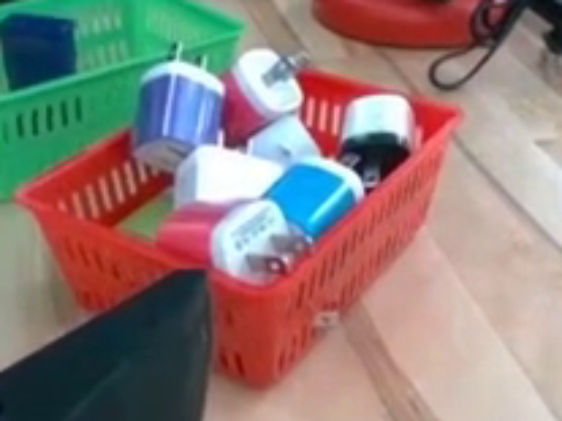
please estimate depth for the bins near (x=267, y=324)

29.0 centimeters

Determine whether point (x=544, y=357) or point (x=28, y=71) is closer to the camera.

point (x=544, y=357)

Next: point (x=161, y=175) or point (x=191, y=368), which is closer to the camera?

point (x=191, y=368)

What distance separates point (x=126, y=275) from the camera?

31.9 centimeters

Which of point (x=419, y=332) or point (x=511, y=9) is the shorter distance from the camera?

point (x=419, y=332)

